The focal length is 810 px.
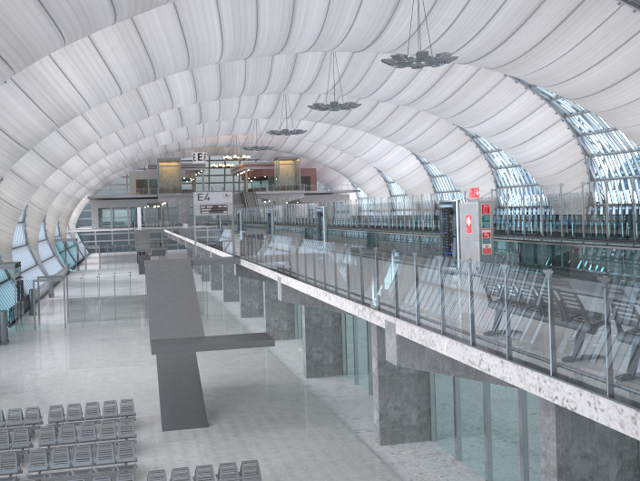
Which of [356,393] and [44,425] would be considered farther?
[356,393]

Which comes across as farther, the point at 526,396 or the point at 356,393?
the point at 356,393

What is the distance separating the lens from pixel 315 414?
26.8 metres

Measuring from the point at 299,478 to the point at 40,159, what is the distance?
46.7 metres

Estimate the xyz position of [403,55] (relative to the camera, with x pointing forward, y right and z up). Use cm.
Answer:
(4032, 422, 931)

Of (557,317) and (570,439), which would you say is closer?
(557,317)

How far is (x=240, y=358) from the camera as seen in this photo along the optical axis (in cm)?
3740

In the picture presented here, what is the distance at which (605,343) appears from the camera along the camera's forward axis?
23.2ft

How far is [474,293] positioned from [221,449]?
15166 millimetres

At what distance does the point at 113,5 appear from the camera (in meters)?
27.7

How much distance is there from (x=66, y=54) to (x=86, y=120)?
20.2m

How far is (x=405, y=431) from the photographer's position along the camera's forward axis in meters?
23.5

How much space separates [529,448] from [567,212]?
5.63 metres

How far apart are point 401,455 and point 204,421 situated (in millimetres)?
6876

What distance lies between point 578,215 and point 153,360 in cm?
2409

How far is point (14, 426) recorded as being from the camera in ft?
86.9

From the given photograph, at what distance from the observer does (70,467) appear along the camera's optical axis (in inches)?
830

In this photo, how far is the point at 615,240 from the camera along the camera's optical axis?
1698 cm

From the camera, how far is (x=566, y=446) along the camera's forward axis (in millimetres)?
13534

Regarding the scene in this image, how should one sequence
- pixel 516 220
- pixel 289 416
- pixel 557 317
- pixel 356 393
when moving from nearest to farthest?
pixel 557 317 < pixel 516 220 < pixel 289 416 < pixel 356 393

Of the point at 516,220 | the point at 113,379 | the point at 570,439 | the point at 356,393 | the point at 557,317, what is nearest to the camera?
the point at 557,317

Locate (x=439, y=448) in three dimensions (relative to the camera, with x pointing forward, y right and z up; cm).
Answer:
(2288, 338, -585)

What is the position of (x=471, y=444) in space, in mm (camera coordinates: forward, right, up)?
(20924, 3913, -5239)
